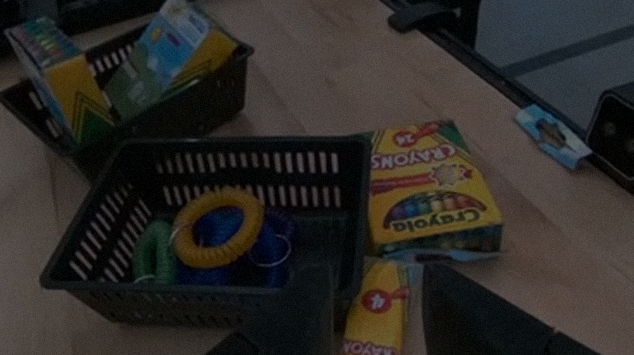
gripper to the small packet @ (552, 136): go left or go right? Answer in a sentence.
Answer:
It's right for the small packet @ (552, 136).
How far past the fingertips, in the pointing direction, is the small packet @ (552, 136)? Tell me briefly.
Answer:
Estimated 278 millimeters.
